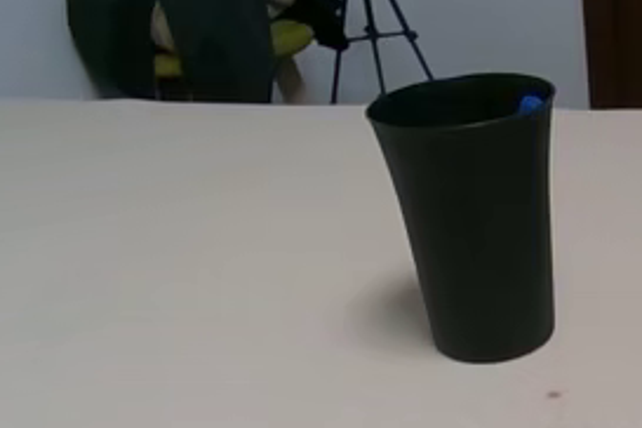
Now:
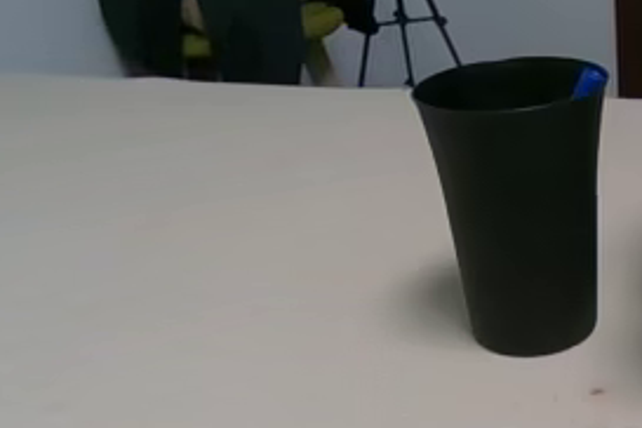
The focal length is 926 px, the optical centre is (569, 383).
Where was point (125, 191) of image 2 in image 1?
[95, 212]
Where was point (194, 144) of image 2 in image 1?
[162, 164]
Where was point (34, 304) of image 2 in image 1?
[5, 325]
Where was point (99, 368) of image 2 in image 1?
[70, 385]
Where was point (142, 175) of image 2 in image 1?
[111, 196]
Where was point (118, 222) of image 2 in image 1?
[88, 243]
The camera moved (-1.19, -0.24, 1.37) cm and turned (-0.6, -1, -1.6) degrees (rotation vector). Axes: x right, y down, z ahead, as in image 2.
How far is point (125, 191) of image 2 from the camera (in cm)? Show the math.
Same point in image 1: (95, 212)
Lens distortion: small
With the camera's turn undone = (95, 212) rotated by (0.6, 1, 1.6) degrees = (119, 191)
Disparity in x = 119 - 125 = -6 px, too small to triangulate
Depth by eye ≈ 64.5 cm
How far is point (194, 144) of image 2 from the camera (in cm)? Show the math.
Same point in image 1: (162, 164)
Lens distortion: small
With the camera's turn undone = (162, 164) rotated by (0.6, 1, 1.6) degrees = (186, 144)
Disparity in x = 186 - 194 = -8 px, too small to triangulate
Depth by eye ≈ 73.1 cm
